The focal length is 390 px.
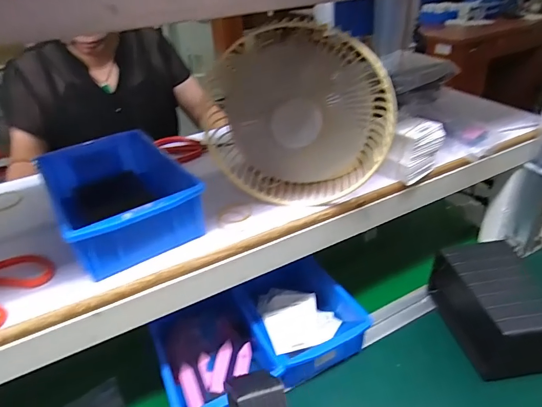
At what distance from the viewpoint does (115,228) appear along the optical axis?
34.7 cm

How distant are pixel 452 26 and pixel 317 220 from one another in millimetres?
2528

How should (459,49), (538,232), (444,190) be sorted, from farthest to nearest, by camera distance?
1. (459,49)
2. (538,232)
3. (444,190)

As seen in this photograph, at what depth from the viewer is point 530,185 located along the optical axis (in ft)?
2.07

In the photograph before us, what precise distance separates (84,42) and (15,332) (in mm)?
661

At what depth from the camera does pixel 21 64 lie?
0.86 meters

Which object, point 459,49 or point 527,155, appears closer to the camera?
point 527,155

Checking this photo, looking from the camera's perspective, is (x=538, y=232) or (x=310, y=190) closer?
(x=310, y=190)

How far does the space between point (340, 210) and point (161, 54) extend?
764 millimetres

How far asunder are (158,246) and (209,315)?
236 mm

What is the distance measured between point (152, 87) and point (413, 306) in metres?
0.80

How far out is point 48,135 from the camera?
3.042 ft

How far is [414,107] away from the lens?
2.066 feet

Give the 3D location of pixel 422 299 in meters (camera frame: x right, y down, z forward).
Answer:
(0.244, 0.155, 0.629)

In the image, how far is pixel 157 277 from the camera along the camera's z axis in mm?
378

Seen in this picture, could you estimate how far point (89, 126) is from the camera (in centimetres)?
93.5

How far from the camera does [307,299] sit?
0.56m

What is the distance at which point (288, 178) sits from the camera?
0.49m

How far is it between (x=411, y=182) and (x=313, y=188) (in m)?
0.12

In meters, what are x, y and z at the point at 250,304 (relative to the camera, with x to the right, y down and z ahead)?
(-0.029, 0.143, 0.554)

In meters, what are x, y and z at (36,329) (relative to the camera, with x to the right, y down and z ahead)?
(-0.201, 0.108, 0.334)

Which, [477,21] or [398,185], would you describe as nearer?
[398,185]

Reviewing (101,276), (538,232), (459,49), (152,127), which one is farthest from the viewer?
(459,49)
